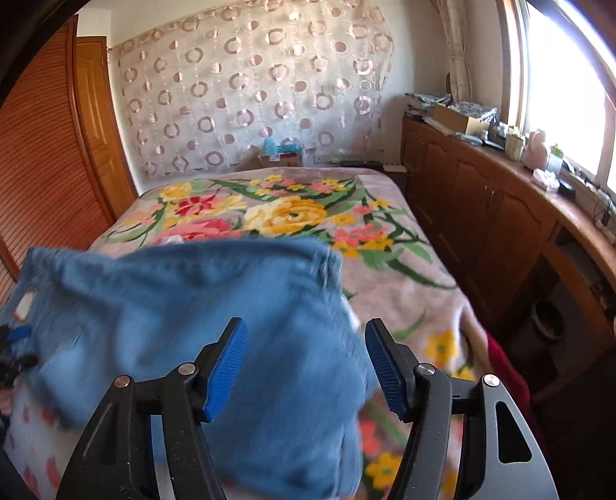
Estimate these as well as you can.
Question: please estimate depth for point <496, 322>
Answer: 78.9 centimetres.

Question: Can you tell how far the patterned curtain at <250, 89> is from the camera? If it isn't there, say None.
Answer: 131.5 centimetres.

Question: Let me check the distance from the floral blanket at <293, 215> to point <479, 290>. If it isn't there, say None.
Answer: 92.9 centimetres.

